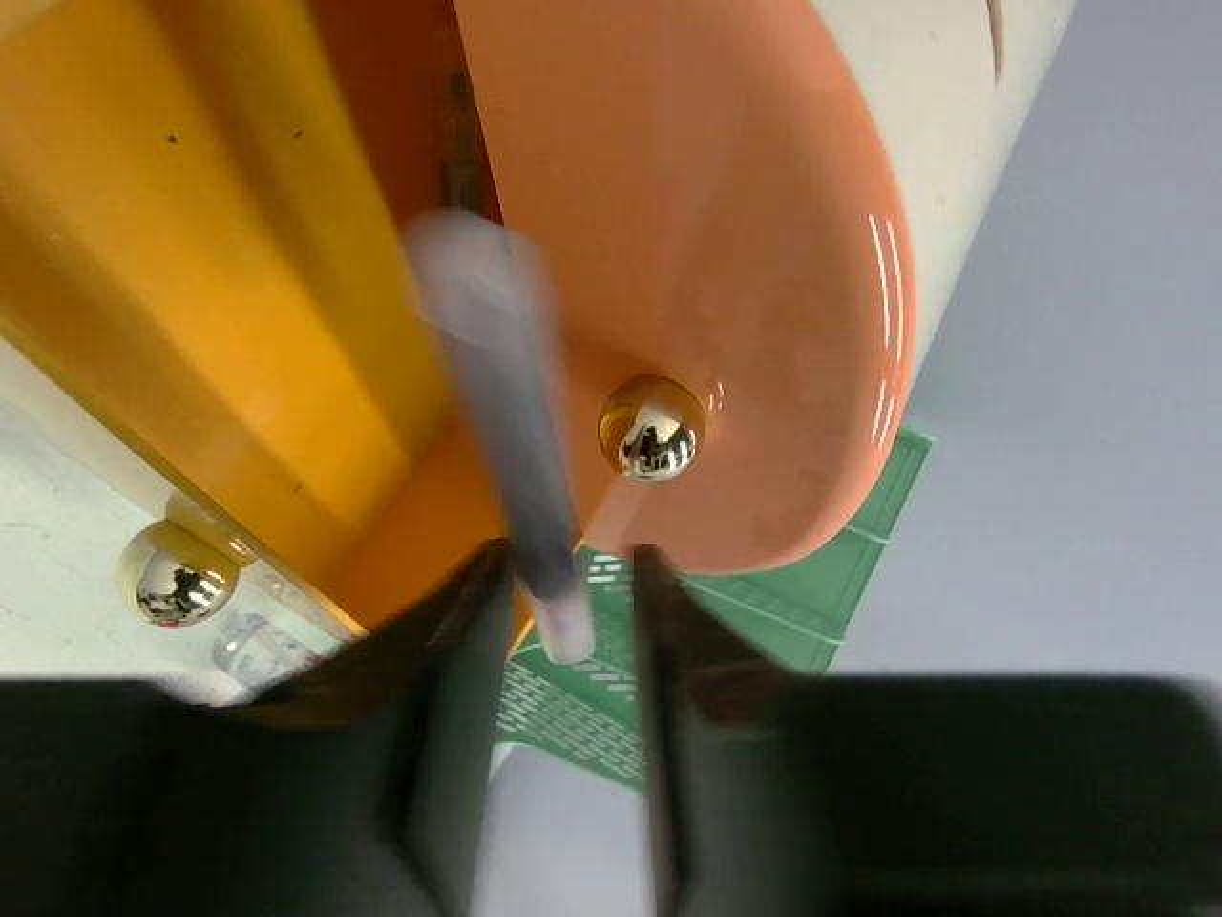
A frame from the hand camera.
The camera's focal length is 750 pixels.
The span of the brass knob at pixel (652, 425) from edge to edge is two centimetres.
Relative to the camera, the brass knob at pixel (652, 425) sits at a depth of sixteen centimetres.
